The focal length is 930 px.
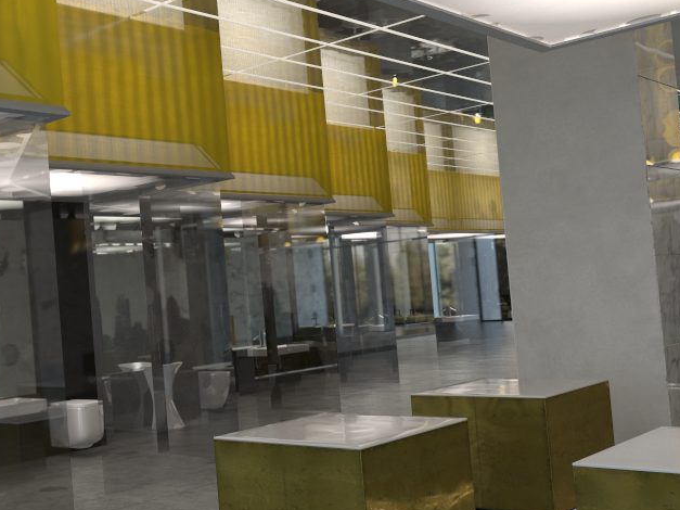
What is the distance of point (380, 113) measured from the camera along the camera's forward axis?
20.6 m

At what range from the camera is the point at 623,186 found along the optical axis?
11744 mm

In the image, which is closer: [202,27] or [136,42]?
[136,42]

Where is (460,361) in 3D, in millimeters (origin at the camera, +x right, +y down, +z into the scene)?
(3200, 3024, 28000)

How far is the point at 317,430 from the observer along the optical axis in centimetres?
732

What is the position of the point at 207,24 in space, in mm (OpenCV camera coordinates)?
(-1734, -3092, 12483)

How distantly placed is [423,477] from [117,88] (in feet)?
20.8

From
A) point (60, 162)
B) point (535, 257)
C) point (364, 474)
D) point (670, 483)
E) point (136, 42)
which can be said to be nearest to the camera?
point (670, 483)

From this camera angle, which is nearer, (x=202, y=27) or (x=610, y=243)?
(x=610, y=243)

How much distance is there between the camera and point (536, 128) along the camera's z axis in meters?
12.2

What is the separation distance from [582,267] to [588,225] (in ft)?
1.62

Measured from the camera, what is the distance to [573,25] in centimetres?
807

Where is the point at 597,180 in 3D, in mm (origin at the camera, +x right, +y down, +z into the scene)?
(2812, -843, 11885)

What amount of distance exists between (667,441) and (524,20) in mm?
3243

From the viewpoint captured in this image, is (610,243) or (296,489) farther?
(610,243)

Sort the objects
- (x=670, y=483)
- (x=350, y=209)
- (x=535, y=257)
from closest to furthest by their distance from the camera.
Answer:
(x=670, y=483) → (x=535, y=257) → (x=350, y=209)

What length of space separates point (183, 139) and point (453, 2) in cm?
584

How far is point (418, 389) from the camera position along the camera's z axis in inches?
832

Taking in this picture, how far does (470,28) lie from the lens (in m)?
7.64

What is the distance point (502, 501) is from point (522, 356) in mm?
3418

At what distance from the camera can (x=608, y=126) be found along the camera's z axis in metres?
11.8

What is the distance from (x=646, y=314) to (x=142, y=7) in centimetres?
678

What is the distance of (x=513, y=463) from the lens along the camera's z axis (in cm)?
912
